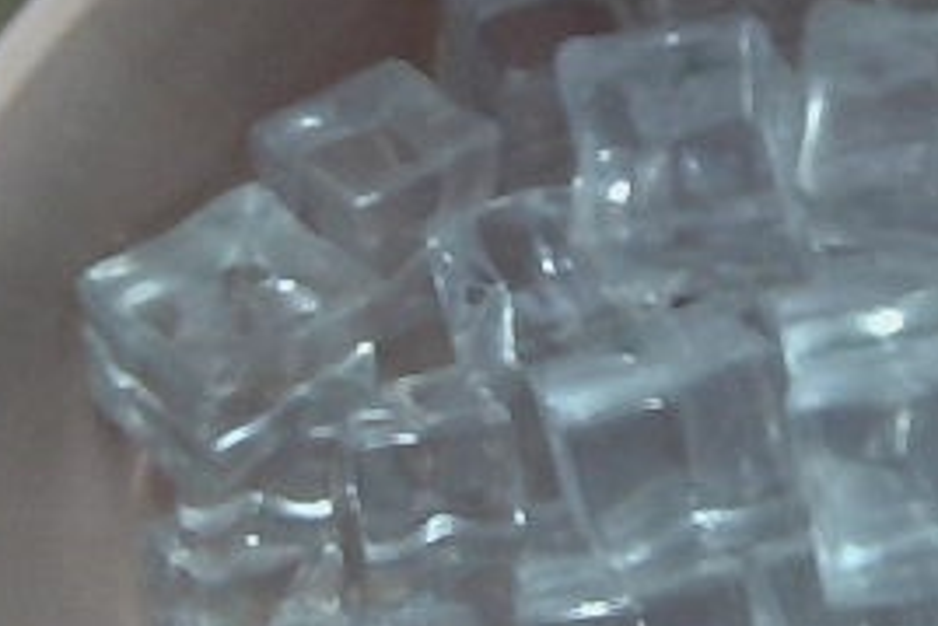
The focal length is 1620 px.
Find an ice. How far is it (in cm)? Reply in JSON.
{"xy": [936, 106], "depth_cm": 16.3}
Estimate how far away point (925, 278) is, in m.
0.17
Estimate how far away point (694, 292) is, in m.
0.17
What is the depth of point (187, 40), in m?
0.15
